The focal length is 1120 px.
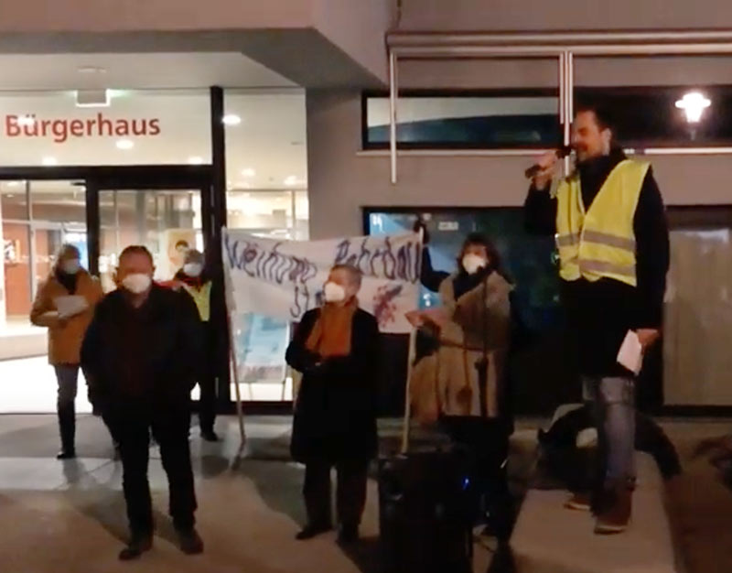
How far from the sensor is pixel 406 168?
33.7 feet

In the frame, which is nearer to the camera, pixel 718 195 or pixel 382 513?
pixel 382 513

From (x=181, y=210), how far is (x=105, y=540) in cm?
517

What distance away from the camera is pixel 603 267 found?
522 cm

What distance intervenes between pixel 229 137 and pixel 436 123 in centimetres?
228

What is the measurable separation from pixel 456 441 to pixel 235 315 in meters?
3.63

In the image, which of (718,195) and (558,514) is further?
(718,195)

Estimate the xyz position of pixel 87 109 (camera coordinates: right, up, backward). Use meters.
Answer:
(-2.88, 1.83, -11.58)

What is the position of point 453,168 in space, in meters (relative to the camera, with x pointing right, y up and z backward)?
(0.80, 1.08, -10.24)

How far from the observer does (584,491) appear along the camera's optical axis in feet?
19.7

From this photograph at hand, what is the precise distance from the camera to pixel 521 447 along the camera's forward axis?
9492 millimetres

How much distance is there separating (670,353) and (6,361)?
12.0m

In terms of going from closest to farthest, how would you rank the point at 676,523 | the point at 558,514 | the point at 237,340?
the point at 558,514, the point at 676,523, the point at 237,340

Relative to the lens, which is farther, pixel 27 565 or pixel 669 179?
pixel 669 179

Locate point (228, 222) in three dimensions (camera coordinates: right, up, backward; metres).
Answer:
(-1.40, 0.65, -11.40)

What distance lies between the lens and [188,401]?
260 inches

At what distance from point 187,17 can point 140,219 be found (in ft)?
14.9

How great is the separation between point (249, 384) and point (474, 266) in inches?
181

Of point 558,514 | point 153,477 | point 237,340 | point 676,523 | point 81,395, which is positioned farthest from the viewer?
point 81,395

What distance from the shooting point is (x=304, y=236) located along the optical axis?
11.2 m

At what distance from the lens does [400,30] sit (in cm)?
1014

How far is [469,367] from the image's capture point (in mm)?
6832

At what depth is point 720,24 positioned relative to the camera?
1007 centimetres
